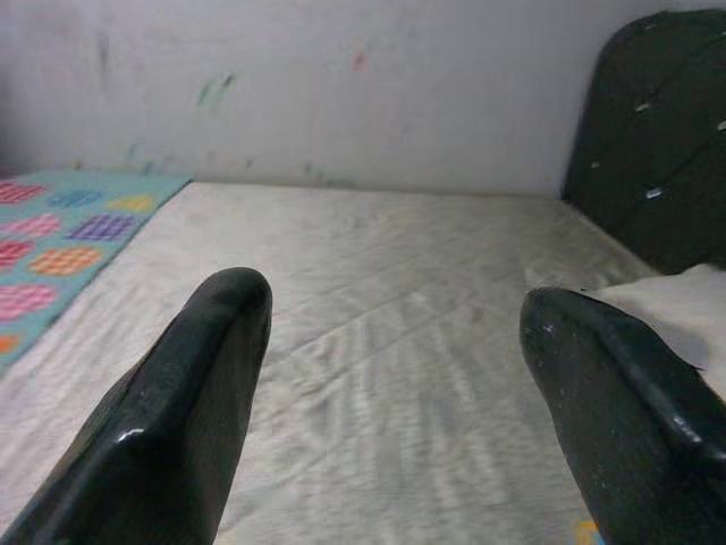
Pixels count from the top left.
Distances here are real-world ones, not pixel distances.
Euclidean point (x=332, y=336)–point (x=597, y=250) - 80 cm.
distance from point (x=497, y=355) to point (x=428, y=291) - 22 cm.
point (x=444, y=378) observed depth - 71 cm.
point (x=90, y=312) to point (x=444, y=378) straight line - 61 cm.
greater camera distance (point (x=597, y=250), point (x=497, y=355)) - Point (x=597, y=250).
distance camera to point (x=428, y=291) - 95 cm.
